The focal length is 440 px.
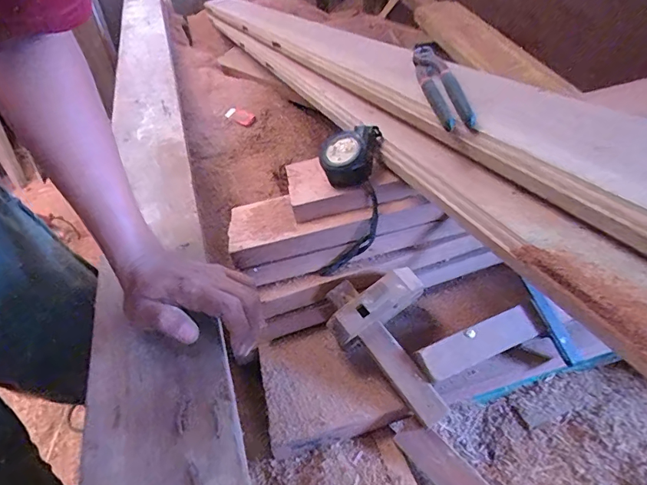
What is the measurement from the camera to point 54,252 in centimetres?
56.3

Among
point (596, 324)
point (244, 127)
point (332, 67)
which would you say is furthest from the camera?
point (244, 127)

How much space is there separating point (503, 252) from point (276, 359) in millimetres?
276

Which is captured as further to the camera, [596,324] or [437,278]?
[437,278]

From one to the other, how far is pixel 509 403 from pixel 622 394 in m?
0.137

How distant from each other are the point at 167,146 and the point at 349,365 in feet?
1.488

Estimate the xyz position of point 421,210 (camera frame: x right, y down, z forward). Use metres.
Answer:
(0.110, -0.036, 0.493)

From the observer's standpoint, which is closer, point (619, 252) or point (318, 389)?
point (619, 252)

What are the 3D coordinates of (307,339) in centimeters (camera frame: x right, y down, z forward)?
(-1.8, 11.1, 50.1)

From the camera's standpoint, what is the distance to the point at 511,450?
0.472 m

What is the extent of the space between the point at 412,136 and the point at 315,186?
12.2 centimetres

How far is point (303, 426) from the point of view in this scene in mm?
427

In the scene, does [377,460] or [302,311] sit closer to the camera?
[377,460]

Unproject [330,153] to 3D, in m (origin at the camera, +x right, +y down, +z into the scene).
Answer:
(0.008, -0.098, 0.486)

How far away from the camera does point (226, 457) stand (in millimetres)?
327

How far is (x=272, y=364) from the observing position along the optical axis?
48.7 cm

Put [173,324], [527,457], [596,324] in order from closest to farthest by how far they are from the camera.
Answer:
1. [596,324]
2. [173,324]
3. [527,457]

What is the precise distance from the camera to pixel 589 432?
479 millimetres

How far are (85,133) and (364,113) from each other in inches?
13.24

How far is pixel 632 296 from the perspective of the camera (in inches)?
10.45

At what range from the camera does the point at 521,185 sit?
35.4 cm

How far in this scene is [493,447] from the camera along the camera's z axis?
0.474 m

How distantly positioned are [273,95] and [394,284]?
0.785 meters
